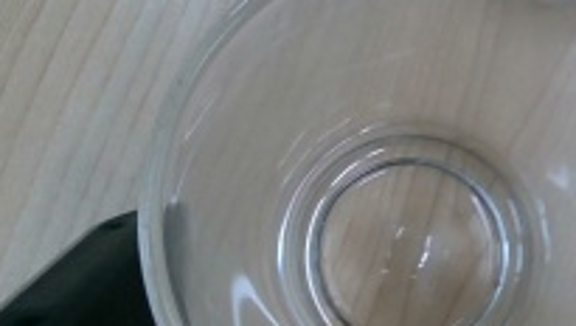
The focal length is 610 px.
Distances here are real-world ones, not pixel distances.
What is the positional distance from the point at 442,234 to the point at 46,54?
0.385 ft

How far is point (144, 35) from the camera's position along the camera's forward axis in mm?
175

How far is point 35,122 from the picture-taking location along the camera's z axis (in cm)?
17.4

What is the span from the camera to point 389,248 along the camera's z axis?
15.0cm

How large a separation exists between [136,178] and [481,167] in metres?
0.090

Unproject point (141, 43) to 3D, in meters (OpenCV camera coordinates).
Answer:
(-0.039, -0.032, 0.175)

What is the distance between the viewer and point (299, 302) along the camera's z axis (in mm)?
148

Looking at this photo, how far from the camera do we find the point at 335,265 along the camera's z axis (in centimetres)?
15.1

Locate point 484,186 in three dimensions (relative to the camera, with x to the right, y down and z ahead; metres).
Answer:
(0.049, 0.006, 0.148)

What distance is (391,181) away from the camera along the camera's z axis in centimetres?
15.4

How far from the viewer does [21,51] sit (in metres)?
0.179

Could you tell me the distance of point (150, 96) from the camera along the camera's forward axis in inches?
6.74

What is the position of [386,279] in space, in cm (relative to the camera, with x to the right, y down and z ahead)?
(2.5, 2.9, 14.8)

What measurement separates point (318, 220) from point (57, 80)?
82 millimetres

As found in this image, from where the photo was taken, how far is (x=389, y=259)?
0.149 m

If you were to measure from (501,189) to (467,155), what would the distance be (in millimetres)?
12

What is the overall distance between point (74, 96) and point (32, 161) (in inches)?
0.81
